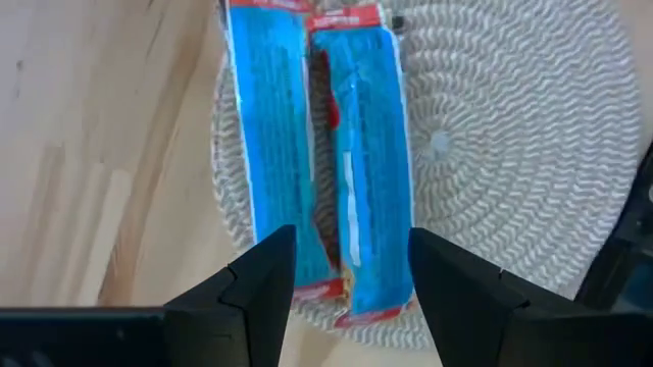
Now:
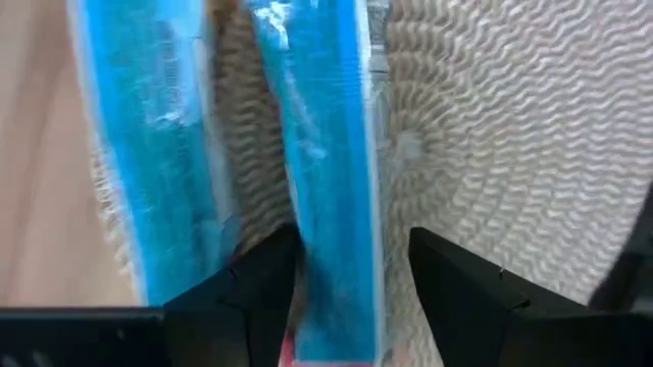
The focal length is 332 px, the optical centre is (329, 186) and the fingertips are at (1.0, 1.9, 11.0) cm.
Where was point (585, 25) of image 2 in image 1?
[578, 56]
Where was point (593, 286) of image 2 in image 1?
[585, 263]
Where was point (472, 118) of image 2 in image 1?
[489, 123]
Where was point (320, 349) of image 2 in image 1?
[366, 303]
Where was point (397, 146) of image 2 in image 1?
[430, 141]
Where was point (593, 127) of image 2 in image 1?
[585, 134]
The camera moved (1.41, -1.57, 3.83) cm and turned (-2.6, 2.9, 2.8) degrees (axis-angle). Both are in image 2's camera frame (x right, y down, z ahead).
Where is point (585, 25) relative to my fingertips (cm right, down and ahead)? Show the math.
In image 1: (578, 56)
Lens distortion: small
Corrected for the turn = (578, 56) rotated by (2.6, -2.9, -2.8) degrees = (550, 32)
Disparity in x = 550 - 585 = -35 px
Pixels from centre = 550 - 329 = 221 px
Depth = (focal length · move right - pixels from centre · move ahead) / disparity = (332 · 1.41 - 221 · 3.83) / (-35) = (468.12 - 846.43) / (-35) = -378.31 / (-35) = 10.8 cm
Right of the camera ≈ 8.5 cm
Down from the camera ≈ -5.3 cm
From the fingertips = (right, down, depth) - fingertips = (8.5, -5.3, 10.8) - (1.0, 1.9, 11.0) = (7.5, -7.2, -0.2) cm
If I closed now, would that point be between the fingertips? no
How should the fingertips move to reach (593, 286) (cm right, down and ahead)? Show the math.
In image 1: (585, 263)
Lens distortion: small
Corrected for the turn = (585, 263) rotated by (2.6, -2.9, -2.8) degrees = (560, 233)
Disparity in y = 233 - 286 = -53 px
Pixels from centre = 233 - 186 = 47 px
Depth = (focal length · move down - pixels from centre · move ahead) / disparity = (332 · (-1.57) - 47 · 3.83) / (-53) = (-521.24 - 180.01) / (-53) = -701.25 / (-53) = 13.2 cm
Right of the camera ≈ 10.7 cm
Down from the camera ≈ 4.1 cm
From the fingertips = (right, down, depth) - fingertips = (10.7, 4.1, 13.2) - (1.0, 1.9, 11.0) = (9.7, 2.2, 2.2) cm
If I closed now, would that point be between the fingertips? no
